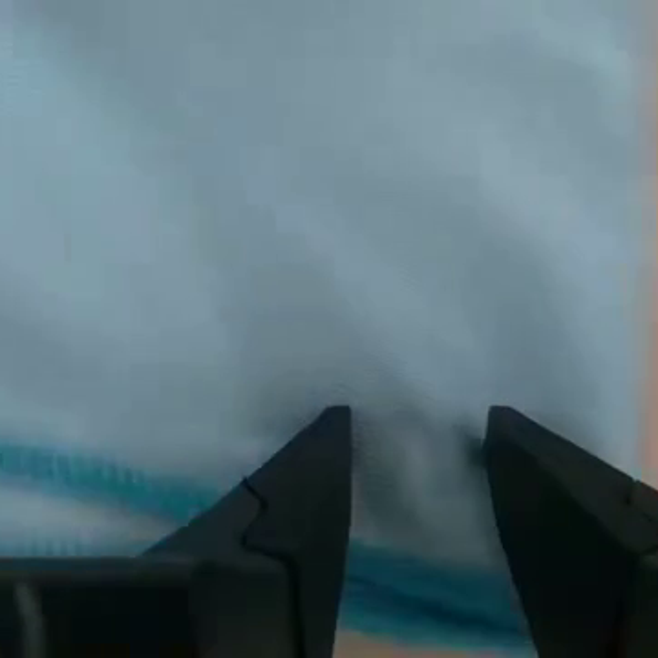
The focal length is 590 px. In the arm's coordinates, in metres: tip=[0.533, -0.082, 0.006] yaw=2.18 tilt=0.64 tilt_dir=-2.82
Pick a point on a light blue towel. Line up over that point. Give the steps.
Light blue towel: at (170, 222)
Where the gripper would land: (418, 438)
Error right in the image ≈ -0.049 m
Error up in the image ≈ 0.040 m
Image right, in the arm's axes = (cos(yaw), sin(yaw)) = (cos(2.18), sin(2.18)) = (-0.572, 0.820)
Image up, in the arm's axes = (-sin(yaw), cos(yaw)) = (-0.820, -0.572)
Move = error right * image right + error up * image up = -0.049 * (-0.572, 0.820) + 0.040 * (-0.820, -0.572) = (-0.005, -0.063) m
Target = tip + move = (0.533, -0.082) + (-0.005, -0.063) = (0.528, -0.145) m
Length of the move = sqrt((-0.005)^2 + (-0.063)^2) = 0.063 m
Lined up to begin with (within 0.02 m)? 0.063 >= 0.02, so no
